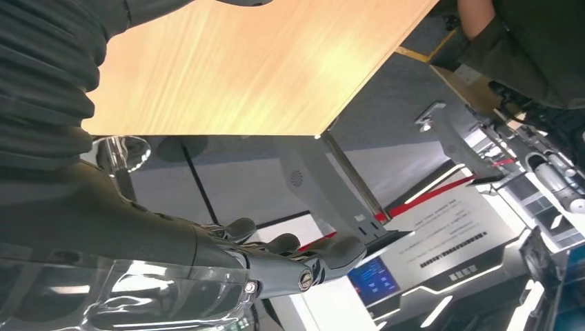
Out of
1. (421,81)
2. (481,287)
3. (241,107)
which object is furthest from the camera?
(481,287)

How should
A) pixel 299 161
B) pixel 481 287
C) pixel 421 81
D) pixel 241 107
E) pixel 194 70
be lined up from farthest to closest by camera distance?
pixel 481 287 > pixel 421 81 > pixel 299 161 > pixel 241 107 > pixel 194 70

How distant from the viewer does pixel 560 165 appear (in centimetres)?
153.1

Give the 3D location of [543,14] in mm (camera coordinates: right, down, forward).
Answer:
(544, -335, 638)

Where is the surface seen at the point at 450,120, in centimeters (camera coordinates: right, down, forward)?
(171.7, -53.2, 321.0)

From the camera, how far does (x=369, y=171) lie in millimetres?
3980

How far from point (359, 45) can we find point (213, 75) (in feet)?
0.84

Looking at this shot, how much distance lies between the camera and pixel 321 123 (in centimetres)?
66.2

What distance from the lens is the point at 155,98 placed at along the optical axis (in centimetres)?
38.8

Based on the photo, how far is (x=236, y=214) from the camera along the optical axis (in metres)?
2.87

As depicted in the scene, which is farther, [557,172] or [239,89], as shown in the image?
[557,172]

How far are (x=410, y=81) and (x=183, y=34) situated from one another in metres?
2.49

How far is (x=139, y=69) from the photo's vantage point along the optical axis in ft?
1.12

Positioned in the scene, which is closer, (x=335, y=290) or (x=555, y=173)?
(x=555, y=173)

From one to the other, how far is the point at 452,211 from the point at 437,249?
86.2 centimetres

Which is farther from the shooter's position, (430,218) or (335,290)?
(430,218)

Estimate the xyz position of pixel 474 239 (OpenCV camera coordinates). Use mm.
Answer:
(3611, 1391, 5820)

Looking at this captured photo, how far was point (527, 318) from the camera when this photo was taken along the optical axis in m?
3.38

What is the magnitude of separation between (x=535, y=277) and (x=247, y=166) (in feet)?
12.74

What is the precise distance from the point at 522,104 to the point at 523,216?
15.594 feet

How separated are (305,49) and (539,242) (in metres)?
5.20

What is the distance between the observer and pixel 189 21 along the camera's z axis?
0.33 metres

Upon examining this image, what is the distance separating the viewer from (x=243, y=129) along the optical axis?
0.54 m
